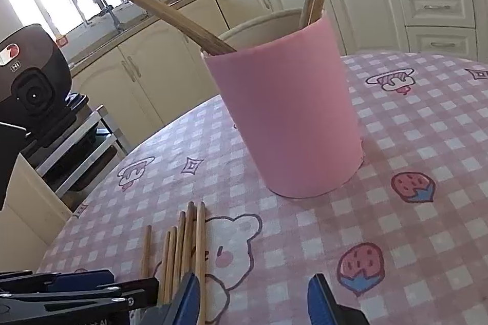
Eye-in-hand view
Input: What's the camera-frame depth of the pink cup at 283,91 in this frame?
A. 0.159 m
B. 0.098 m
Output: A.
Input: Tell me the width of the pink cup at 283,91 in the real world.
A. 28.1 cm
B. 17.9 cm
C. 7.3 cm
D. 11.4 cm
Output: C.
